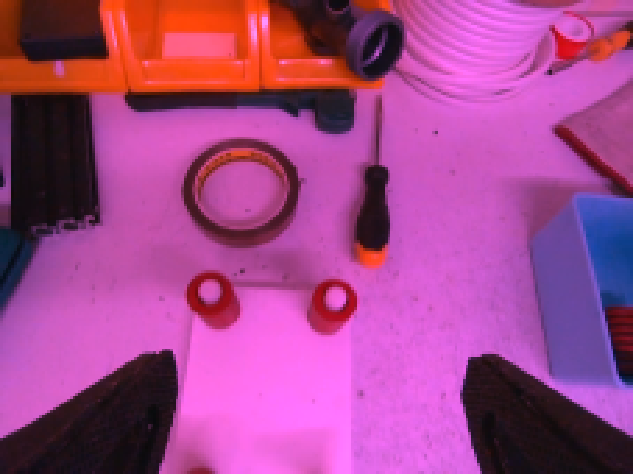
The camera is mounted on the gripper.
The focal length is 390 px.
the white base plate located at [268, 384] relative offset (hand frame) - Left: 4 centimetres, down: 14 centimetres and forward: 13 centimetres.
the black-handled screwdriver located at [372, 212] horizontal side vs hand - Right.
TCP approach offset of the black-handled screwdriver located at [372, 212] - 23 centimetres.
